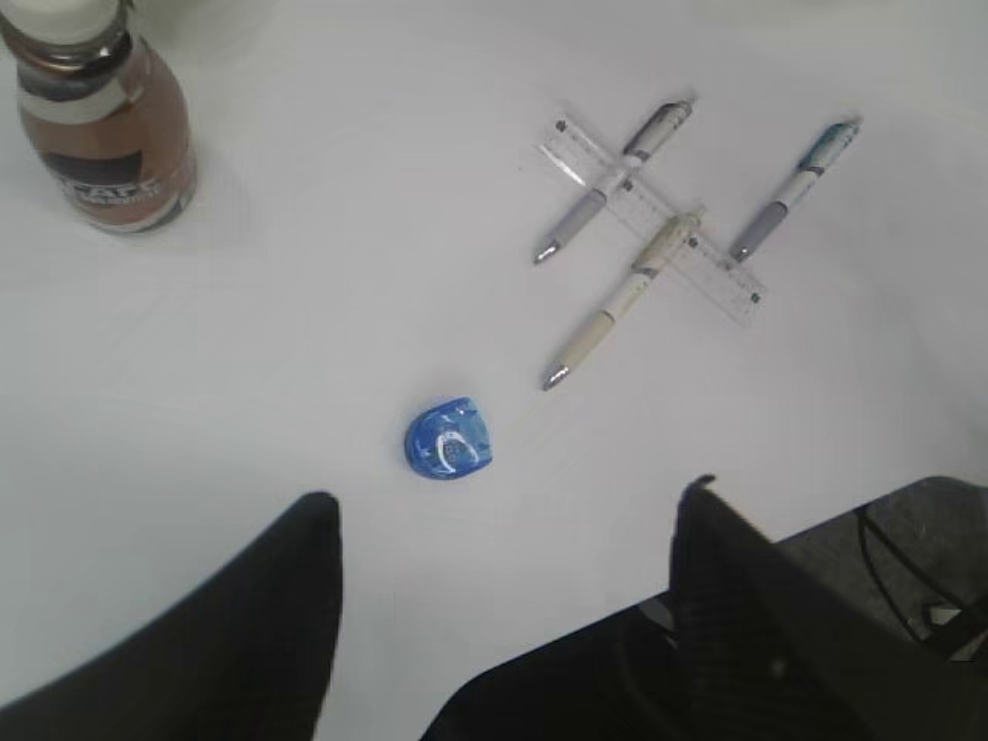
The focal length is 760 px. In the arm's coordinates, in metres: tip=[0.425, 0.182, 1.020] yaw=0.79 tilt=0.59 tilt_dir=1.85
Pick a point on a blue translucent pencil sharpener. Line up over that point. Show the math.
Blue translucent pencil sharpener: pixel (448, 443)
Spot straight below the gripper: (335, 480)
Gap right in the image ≈ 0.050 m
Gap up in the image ≈ 0.017 m
Image right, in the arm's axes = (cos(yaw), sin(yaw)) = (cos(0.79), sin(0.79)) = (0.704, 0.710)
Image up, in the arm's axes = (-sin(yaw), cos(yaw)) = (-0.710, 0.704)
Move = gap right × image right + gap up × image up = 0.050 × (0.704, 0.710) + 0.017 × (-0.710, 0.704) = (0.023, 0.047) m
Target = tip + move = (0.425, 0.182) + (0.023, 0.047) = (0.448, 0.229) m
Distance to move = √(0.023² + 0.047²) = 0.052 m
Lined up before moving (within 0.02 m)? 0.052 ≥ 0.02, so no
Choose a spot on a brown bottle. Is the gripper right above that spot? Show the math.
Brown bottle: pixel (104, 116)
Spot straight below the gripper: (335, 480)
Gap right in the image ≈ -0.091 m
Gap up in the image ≈ 0.123 m
Image right, in the arm's axes = (cos(yaw), sin(yaw)) = (cos(0.79), sin(0.79)) = (0.704, 0.710)
Image up, in the arm's axes = (-sin(yaw), cos(yaw)) = (-0.710, 0.704)
Move = gap right × image right + gap up × image up = -0.091 × (0.704, 0.710) + 0.123 × (-0.710, 0.704) = (-0.151, 0.022) m
Target = tip + move = (0.425, 0.182) + (-0.151, 0.022) = (0.274, 0.204) m
Distance to move = √((-0.151)² + 0.022²) = 0.153 m
Lined up (within 0.02 m)? 0.153 ≥ 0.02, so no
